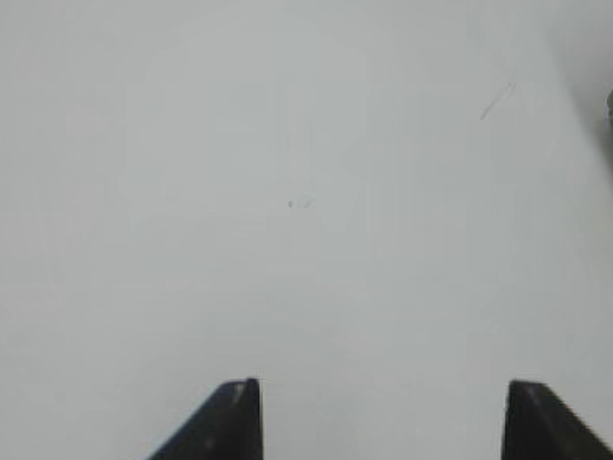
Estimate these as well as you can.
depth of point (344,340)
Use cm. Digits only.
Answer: 39.7
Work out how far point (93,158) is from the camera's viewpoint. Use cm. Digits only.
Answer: 49.5
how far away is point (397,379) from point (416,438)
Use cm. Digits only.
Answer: 3.2
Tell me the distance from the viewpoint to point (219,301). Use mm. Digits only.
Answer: 418
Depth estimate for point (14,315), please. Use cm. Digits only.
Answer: 41.7
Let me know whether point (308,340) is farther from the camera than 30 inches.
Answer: no
